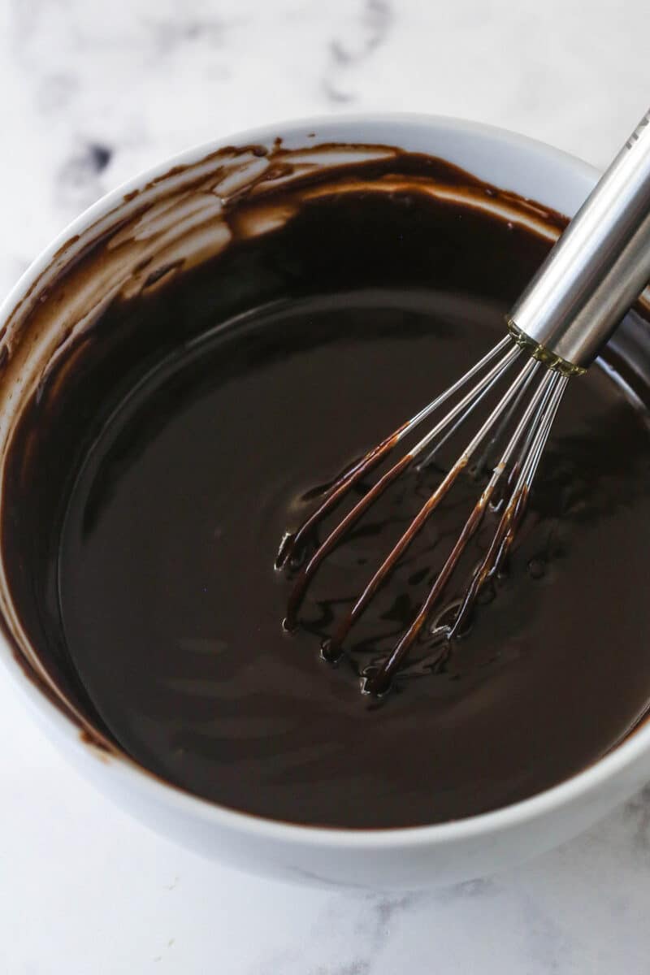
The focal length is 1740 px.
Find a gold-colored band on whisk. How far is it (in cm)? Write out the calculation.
Pixel: (543, 353)
Edge pixels: (506, 321), (581, 374)
Apparent size = sqrt((581 - 506)^2 + (374 - 321)^2) = 92 px
Real size ≈ 2.4 cm
Depth = focal length * real size / apparent size = 1740 * 2.4 / 92 = 45.4 cm
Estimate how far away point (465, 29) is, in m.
0.586
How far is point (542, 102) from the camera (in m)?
0.570
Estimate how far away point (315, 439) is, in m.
0.500
